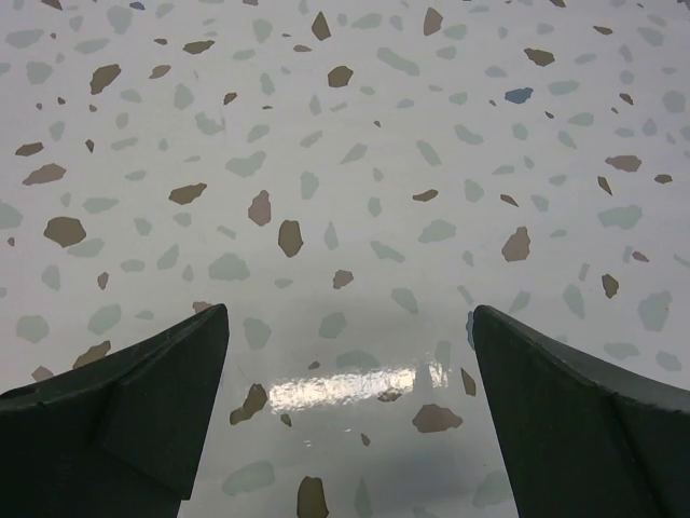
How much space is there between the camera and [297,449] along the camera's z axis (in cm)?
17.4

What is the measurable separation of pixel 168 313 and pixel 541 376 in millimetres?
162

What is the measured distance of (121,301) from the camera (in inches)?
7.71

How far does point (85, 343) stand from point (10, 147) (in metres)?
0.125

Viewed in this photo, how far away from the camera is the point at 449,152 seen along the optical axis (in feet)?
0.779

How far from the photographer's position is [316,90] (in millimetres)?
251

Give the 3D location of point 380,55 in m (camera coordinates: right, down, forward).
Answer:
(0.017, -0.132, 0.265)

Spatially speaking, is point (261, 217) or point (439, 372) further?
point (261, 217)

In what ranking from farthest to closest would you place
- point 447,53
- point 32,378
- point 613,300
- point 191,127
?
point 447,53 > point 191,127 > point 613,300 > point 32,378

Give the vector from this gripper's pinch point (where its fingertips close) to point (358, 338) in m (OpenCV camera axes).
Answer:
(0.004, 0.015, 0.045)

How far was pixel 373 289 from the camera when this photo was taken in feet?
0.668

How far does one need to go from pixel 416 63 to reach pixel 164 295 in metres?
0.201

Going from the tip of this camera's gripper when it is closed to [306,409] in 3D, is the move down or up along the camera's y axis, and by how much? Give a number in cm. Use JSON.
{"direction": "down", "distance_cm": 4.3}

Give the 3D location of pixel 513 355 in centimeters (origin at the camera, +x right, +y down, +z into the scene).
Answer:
(4.3, 2.4, 11.3)

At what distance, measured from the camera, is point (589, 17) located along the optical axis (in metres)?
0.287

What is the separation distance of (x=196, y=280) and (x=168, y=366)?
10.5 cm

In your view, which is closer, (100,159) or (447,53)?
(100,159)

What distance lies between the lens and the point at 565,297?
0.677ft

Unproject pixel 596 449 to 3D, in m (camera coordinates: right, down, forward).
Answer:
(0.043, 0.033, 0.075)

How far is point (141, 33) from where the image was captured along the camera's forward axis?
10.40 inches

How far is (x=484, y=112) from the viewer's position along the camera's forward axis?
0.821 feet

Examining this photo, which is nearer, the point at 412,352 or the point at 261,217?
the point at 412,352

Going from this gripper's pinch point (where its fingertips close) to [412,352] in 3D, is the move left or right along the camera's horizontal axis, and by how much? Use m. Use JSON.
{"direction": "right", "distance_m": 0.028}

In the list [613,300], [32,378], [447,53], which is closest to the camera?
[32,378]

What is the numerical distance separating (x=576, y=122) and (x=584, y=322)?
4.89 inches

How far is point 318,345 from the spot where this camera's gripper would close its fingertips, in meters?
0.048

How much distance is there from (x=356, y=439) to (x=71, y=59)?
27.2 cm
